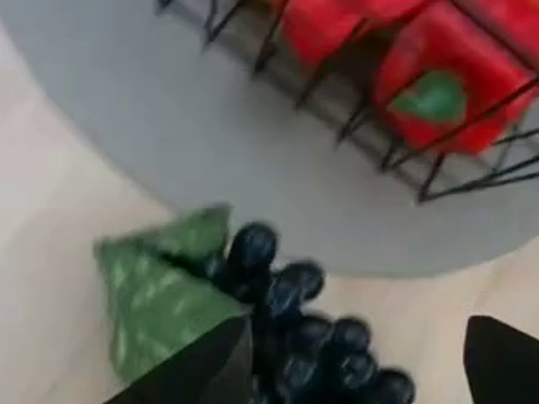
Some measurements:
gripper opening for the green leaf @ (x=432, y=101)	0.026 m
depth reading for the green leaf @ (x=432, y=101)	0.250 m
